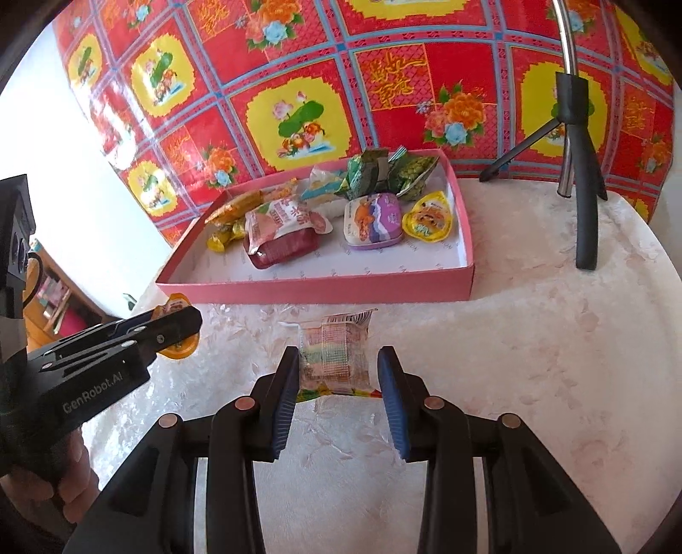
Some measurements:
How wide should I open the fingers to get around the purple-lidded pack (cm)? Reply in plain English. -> Close to 4.7 cm.
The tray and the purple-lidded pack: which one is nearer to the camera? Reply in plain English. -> The closer one is the tray.
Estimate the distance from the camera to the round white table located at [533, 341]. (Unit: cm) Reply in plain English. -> Approximately 12.2 cm.
